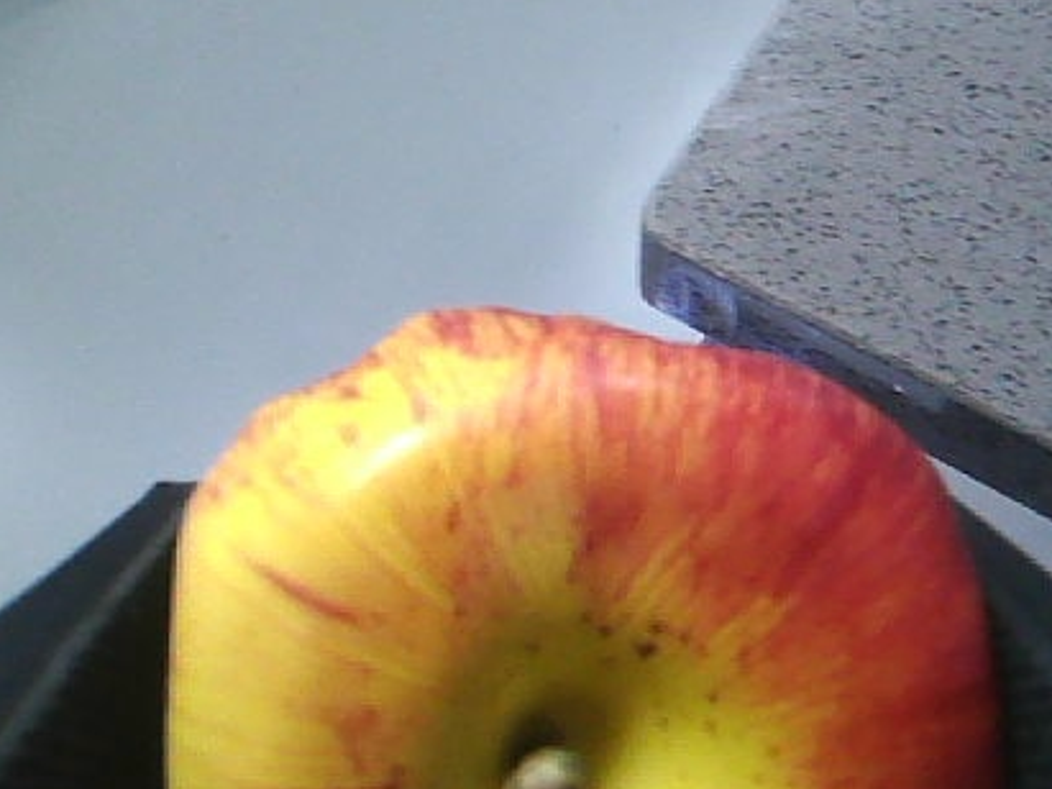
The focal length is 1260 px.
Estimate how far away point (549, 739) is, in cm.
9.2
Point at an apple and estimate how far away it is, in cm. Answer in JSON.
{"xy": [574, 613], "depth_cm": 9.1}
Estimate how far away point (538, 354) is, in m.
0.10
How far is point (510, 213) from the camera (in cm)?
137.4
